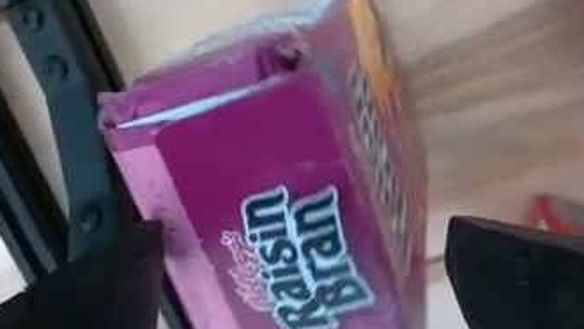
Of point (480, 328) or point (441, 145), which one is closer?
point (480, 328)

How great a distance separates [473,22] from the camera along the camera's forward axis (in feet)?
0.566

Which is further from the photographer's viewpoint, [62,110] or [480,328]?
[62,110]

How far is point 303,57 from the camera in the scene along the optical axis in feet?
0.286

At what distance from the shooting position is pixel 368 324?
0.102 meters

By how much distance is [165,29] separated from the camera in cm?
18.5

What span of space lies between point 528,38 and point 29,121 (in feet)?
0.529

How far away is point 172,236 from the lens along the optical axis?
0.101 m

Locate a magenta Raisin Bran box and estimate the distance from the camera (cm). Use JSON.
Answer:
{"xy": [292, 206], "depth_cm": 9.5}

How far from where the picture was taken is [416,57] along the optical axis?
178 millimetres

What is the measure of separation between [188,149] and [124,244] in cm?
1.9

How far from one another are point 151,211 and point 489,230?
57 mm

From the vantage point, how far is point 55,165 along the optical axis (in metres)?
0.193

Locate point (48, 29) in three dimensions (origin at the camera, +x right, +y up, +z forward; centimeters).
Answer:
(-7.5, 4.1, 16.9)

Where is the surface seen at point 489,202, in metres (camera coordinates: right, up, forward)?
(0.064, -0.012, 0.192)

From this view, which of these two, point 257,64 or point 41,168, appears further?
point 41,168

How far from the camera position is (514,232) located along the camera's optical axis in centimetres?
9.3

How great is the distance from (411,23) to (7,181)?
0.455 ft
